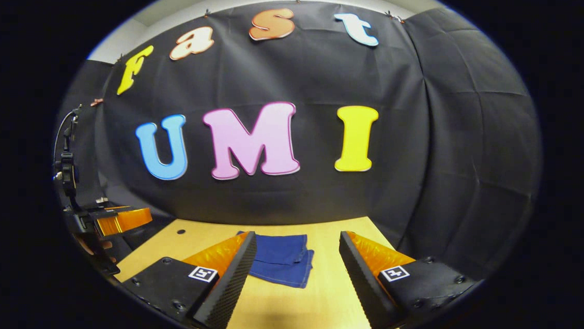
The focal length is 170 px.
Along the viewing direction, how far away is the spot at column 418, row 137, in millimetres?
596

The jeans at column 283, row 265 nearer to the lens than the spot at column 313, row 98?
yes

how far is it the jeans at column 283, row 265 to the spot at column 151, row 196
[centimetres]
96.2

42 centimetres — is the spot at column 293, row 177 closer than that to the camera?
no

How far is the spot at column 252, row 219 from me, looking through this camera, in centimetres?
79.6

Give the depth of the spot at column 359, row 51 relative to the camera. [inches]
21.4

